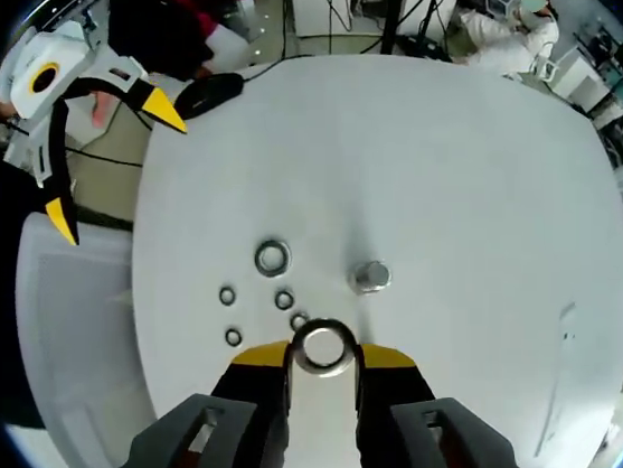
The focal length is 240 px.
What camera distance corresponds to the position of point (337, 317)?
0.668 ft

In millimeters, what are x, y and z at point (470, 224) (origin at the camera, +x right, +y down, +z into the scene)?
(171, -11, 215)

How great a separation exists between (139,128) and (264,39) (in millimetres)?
1048

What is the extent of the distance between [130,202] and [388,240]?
1413 mm

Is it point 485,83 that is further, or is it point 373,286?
point 485,83

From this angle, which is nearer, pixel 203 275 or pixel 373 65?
pixel 203 275

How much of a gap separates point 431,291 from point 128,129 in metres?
1.932

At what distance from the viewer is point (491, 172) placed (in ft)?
0.749

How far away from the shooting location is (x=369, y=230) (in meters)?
0.221

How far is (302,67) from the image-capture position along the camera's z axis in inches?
11.07

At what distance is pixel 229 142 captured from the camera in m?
0.257

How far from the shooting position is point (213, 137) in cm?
26.1

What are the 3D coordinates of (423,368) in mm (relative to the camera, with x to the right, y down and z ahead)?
(108, 130, 185)

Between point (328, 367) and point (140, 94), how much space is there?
231 millimetres

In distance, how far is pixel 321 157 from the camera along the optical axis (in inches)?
9.55

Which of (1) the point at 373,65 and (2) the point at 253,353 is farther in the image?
(1) the point at 373,65

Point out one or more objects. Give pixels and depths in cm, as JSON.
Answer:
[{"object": "washer", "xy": [322, 323], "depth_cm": 12.1}]

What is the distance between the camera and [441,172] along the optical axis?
0.231 m
